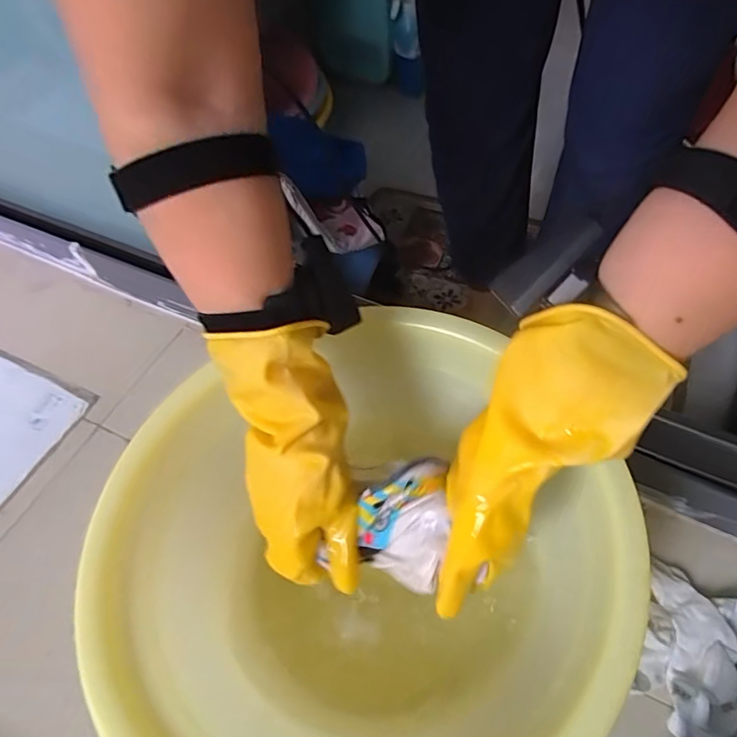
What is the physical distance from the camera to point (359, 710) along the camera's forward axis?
1.253ft

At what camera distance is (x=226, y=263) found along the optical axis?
0.30 meters

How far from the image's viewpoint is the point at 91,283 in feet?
2.49

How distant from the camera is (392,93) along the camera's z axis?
1.27 metres

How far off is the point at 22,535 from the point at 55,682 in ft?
0.52

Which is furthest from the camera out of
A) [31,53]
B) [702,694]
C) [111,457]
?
[31,53]

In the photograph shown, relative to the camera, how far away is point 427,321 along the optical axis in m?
0.42

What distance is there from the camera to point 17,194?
3.394 feet

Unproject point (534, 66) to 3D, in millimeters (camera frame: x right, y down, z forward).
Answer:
(169, -294, 502)

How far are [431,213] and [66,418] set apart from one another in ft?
2.56

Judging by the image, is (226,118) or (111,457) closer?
(226,118)

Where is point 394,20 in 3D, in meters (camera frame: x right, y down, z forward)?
(0.075, -0.774, 1.201)

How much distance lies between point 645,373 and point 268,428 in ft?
0.79

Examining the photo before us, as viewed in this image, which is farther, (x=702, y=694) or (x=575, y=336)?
(x=702, y=694)

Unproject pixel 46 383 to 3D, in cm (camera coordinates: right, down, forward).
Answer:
(-39.2, 2.4, 66.7)

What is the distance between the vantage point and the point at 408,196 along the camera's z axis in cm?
108.5

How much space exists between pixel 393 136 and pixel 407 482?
3.724 feet

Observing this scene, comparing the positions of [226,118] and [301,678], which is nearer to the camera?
[226,118]

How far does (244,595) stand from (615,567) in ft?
1.10

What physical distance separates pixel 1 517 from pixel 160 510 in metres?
0.29

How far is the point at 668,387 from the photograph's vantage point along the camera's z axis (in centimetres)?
24.3

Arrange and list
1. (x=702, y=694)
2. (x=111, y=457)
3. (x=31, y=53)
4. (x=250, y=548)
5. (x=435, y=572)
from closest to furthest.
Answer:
(x=435, y=572), (x=702, y=694), (x=250, y=548), (x=111, y=457), (x=31, y=53)

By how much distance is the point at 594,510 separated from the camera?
34.6 cm
